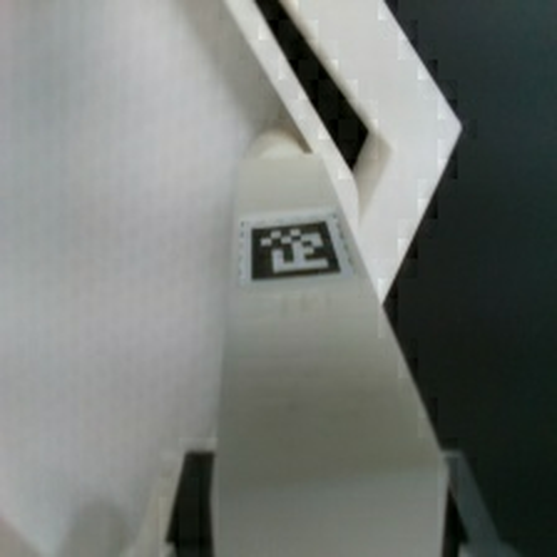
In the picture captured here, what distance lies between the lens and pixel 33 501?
189 millimetres

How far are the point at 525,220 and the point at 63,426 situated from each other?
0.228 metres

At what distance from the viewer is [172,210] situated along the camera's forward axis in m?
0.172

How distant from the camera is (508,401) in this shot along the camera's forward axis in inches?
8.30

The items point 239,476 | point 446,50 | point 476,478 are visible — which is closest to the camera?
point 239,476

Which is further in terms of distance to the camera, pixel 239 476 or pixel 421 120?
pixel 421 120

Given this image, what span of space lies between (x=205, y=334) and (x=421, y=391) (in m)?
0.111

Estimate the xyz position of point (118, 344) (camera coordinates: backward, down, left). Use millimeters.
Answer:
(-180, 18, 75)

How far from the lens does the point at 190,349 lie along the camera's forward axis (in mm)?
185

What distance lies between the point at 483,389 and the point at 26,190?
22.3cm

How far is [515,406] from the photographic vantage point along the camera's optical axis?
21.2cm

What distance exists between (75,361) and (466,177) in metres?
0.187

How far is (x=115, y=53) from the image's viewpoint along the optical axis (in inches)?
6.22

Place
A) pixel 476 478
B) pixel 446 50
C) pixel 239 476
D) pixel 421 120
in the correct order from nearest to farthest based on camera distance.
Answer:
pixel 239 476 → pixel 421 120 → pixel 446 50 → pixel 476 478

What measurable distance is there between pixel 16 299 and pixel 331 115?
145 millimetres

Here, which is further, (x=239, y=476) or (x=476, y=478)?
(x=476, y=478)

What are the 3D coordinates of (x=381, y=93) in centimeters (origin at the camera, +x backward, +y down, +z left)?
(-14.7, -3.8, -3.7)

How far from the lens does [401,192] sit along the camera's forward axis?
15.5cm

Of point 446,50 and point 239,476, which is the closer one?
point 239,476

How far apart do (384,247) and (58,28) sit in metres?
0.137

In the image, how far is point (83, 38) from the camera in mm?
156

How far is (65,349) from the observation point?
17.8 cm

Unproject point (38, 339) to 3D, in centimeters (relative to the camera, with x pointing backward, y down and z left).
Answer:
(-17.6, 1.6, 10.9)
